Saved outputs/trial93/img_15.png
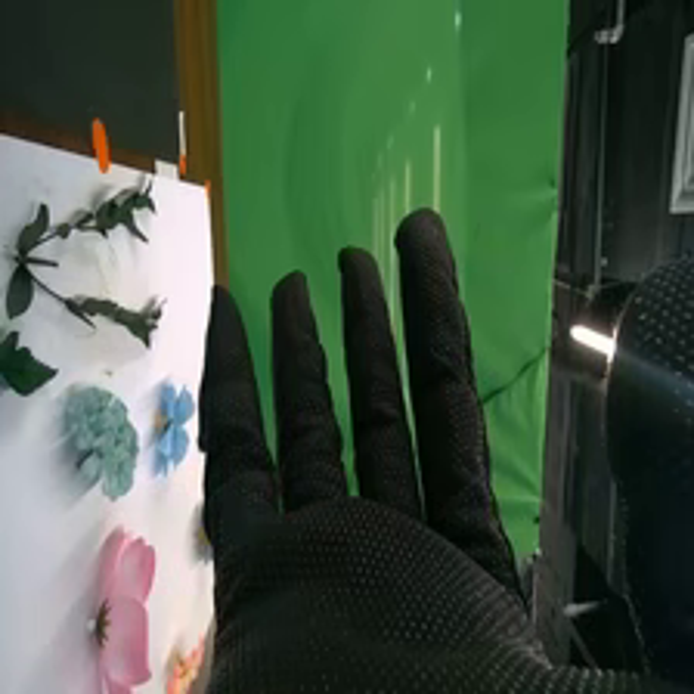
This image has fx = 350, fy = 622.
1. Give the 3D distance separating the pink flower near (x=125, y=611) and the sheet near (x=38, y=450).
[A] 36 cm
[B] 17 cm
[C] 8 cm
C
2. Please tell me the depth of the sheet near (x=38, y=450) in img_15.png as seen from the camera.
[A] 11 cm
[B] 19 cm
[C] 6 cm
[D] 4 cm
B
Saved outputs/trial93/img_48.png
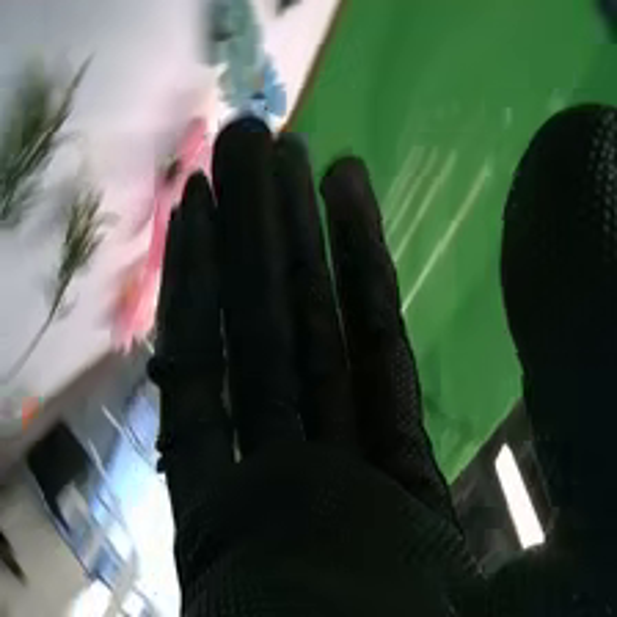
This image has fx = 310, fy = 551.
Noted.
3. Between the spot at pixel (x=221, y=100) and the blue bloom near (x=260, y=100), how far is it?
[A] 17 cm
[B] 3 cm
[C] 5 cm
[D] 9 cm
C
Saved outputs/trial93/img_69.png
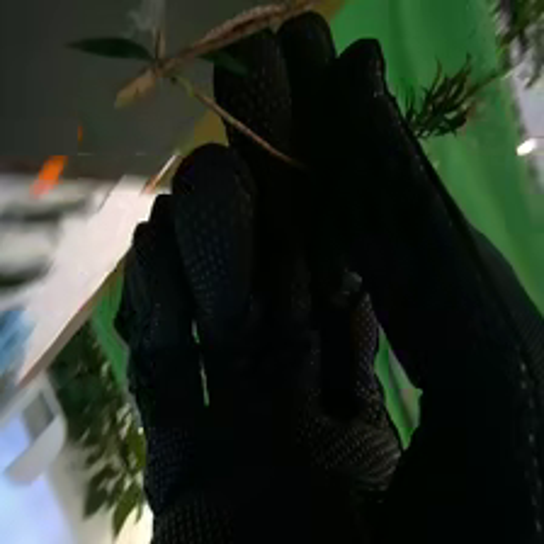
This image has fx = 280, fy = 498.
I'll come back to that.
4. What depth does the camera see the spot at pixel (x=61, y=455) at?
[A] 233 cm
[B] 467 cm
A
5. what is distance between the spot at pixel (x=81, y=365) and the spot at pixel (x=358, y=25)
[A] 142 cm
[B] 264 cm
B
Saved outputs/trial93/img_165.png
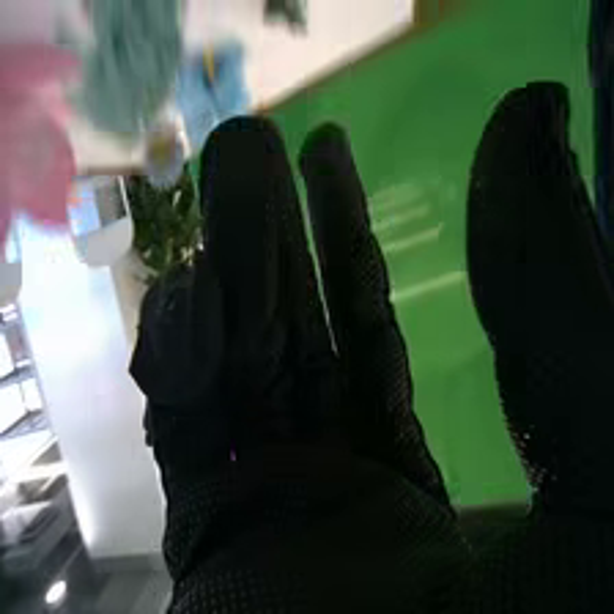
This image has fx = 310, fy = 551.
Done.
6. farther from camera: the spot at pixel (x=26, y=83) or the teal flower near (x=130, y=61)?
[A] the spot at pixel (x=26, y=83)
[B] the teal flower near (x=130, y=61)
A
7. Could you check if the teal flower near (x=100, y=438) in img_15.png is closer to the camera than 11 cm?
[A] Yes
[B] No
B
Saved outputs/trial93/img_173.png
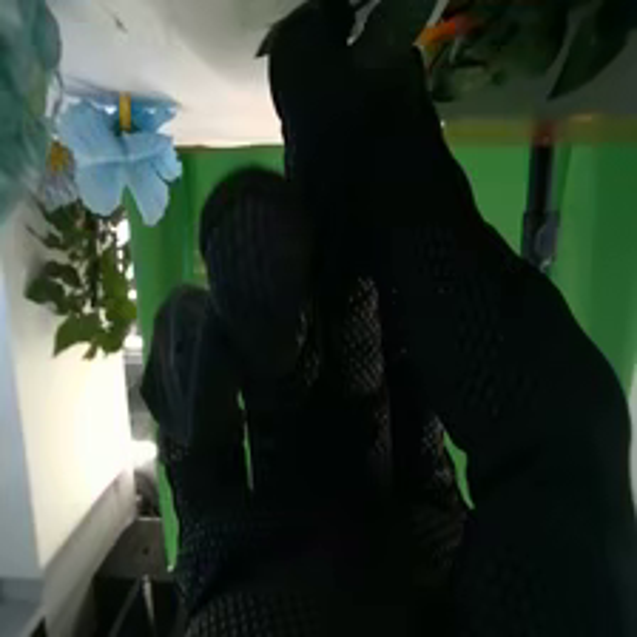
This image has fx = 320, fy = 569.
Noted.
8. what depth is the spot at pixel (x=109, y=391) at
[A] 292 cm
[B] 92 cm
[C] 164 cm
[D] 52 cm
A
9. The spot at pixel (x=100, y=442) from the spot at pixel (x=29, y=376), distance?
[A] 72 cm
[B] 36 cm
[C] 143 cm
A
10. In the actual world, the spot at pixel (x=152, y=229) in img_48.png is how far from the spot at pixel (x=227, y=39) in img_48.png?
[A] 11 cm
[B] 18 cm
A
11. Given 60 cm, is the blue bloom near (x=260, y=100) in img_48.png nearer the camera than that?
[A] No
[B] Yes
B
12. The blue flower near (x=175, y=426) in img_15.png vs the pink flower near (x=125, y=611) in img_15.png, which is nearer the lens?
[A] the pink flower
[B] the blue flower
A
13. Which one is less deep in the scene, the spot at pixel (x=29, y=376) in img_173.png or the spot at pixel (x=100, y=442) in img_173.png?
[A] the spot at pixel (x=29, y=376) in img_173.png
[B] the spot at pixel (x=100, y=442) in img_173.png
A
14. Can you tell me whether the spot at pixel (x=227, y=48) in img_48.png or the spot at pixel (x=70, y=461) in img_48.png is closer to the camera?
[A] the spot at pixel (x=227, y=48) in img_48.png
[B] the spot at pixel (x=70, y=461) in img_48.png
A
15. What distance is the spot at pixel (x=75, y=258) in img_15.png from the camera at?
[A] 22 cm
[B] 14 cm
A
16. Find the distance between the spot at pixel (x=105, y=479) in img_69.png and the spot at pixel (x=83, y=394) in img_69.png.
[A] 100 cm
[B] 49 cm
B
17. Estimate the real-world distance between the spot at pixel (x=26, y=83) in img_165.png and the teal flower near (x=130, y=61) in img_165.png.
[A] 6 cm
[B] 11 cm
A
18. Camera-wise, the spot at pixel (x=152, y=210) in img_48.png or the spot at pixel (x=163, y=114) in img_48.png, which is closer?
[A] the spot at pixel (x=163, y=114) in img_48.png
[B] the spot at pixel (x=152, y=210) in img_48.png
A
